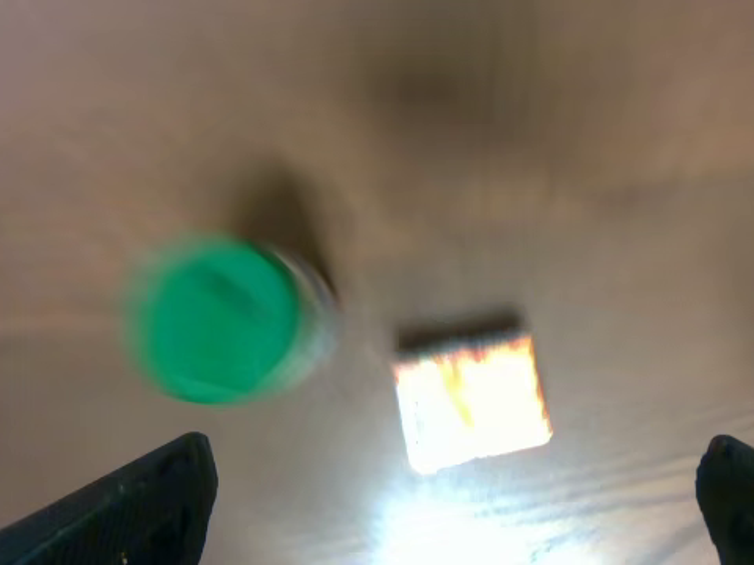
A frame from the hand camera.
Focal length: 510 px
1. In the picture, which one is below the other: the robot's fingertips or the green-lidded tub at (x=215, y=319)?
the robot's fingertips
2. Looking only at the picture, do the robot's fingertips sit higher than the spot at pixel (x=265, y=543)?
yes
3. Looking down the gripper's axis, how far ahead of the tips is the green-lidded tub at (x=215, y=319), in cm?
10.3 cm
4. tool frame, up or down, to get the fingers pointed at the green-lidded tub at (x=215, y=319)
down
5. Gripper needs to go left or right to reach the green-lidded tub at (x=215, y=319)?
left
